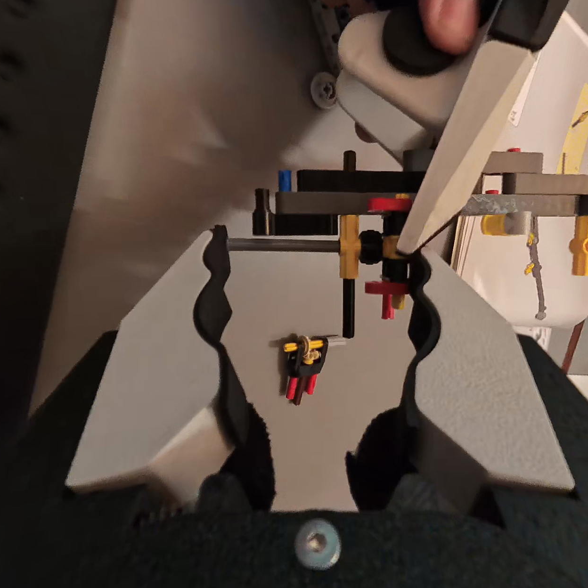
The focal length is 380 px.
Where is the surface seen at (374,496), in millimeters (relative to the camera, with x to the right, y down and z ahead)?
(18, 43, 81)

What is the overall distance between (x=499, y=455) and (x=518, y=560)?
18 mm

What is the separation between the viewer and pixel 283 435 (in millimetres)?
256

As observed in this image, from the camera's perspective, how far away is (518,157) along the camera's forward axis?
0.424 ft

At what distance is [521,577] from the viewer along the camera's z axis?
0.045 metres

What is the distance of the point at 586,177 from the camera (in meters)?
0.125

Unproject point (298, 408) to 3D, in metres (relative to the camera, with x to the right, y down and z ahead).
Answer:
(0.005, 0.076, 0.257)

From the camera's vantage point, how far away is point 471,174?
11.2cm

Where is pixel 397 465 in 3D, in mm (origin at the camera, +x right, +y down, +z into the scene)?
(78, 126, 278)

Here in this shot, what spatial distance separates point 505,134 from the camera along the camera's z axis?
28.6 cm

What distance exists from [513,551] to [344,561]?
0.022m

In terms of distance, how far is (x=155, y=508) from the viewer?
6.5cm

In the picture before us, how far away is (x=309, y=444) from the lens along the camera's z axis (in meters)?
0.269

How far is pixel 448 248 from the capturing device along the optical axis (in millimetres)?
289
